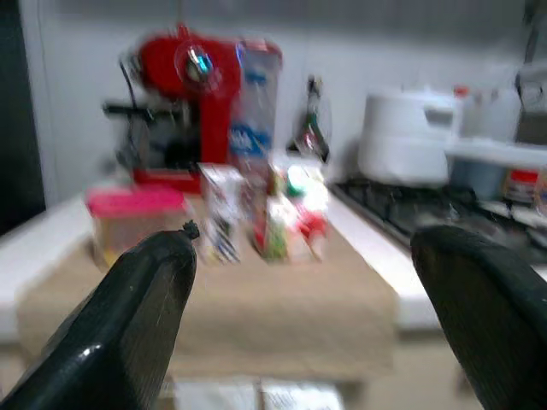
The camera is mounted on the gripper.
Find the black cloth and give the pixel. no black cloth in this image
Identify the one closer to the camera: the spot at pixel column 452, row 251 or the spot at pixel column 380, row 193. the spot at pixel column 452, row 251
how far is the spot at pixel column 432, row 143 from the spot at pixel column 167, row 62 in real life 48.5 cm
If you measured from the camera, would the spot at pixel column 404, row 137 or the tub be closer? the tub
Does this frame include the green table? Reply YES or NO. NO
